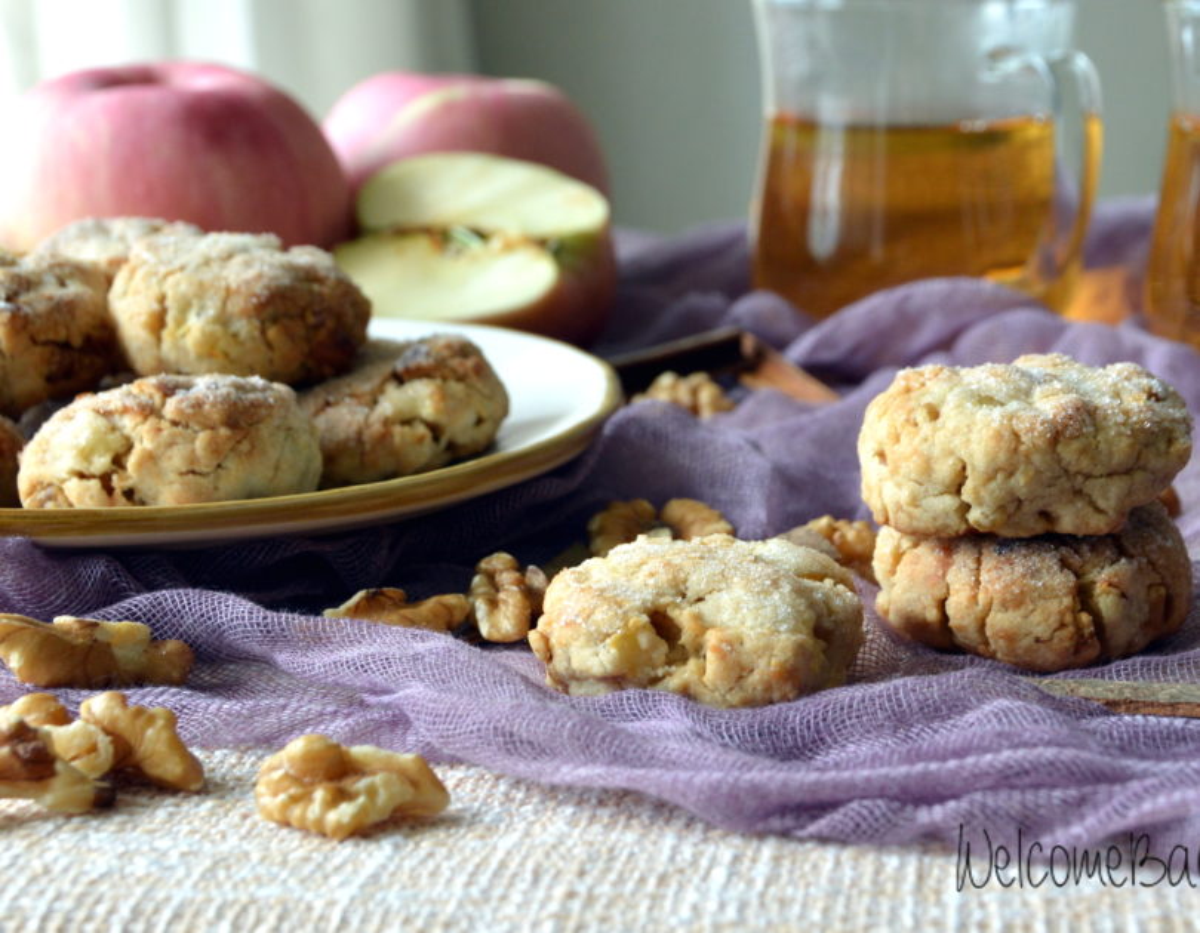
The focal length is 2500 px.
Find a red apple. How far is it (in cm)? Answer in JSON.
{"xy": [462, 125], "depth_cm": 70.9}
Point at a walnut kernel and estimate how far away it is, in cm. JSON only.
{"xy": [344, 787], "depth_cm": 35.6}
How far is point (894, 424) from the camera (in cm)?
40.5
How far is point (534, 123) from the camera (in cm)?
71.5
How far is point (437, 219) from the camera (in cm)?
66.0
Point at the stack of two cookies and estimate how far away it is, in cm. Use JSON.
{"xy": [1027, 508], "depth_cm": 39.4}
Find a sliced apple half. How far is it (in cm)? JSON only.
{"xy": [483, 245], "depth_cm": 64.9}
